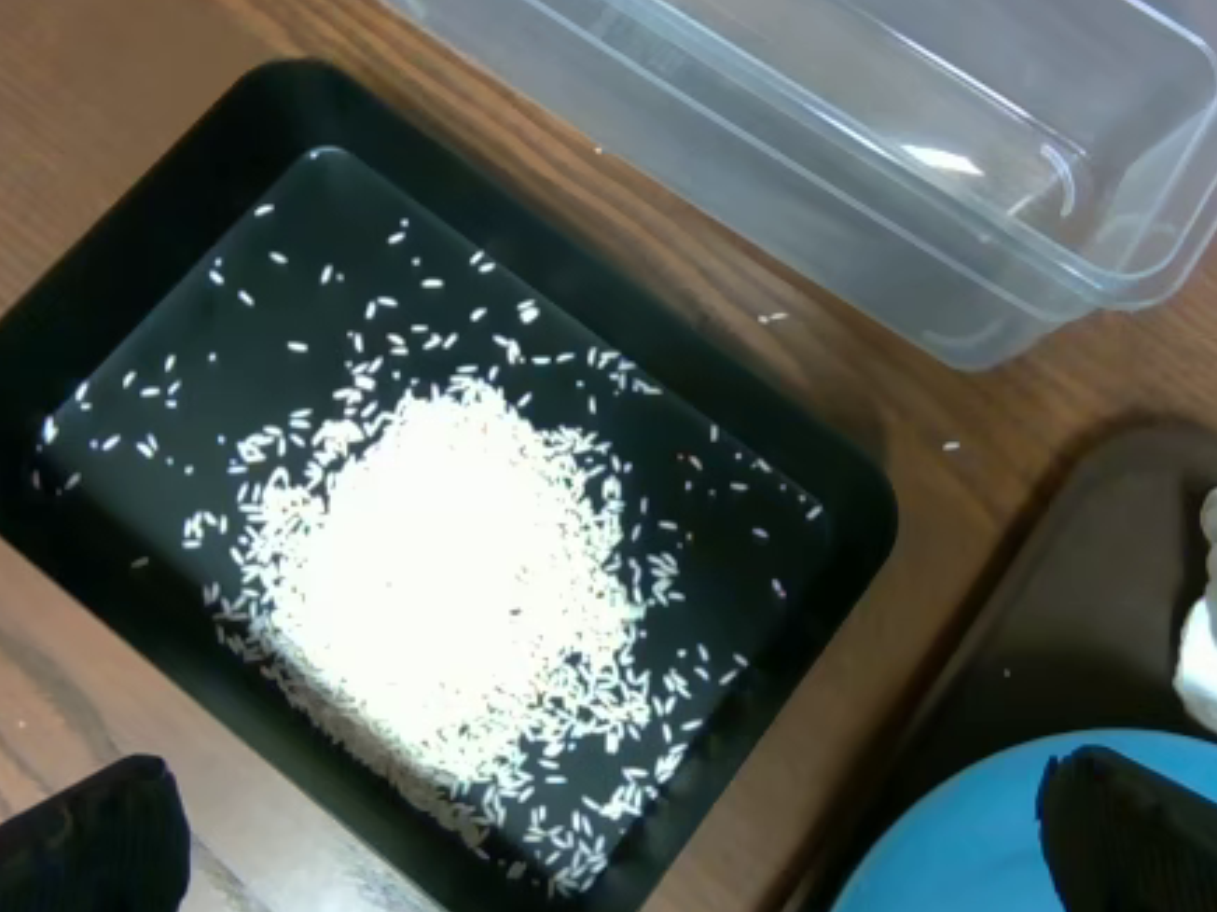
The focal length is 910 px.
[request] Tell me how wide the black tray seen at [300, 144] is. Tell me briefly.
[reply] I'd say 19.8 cm.
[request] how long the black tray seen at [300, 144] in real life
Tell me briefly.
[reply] Around 27.7 cm long.
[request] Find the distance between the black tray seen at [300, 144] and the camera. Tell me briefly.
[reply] About 34.1 cm.
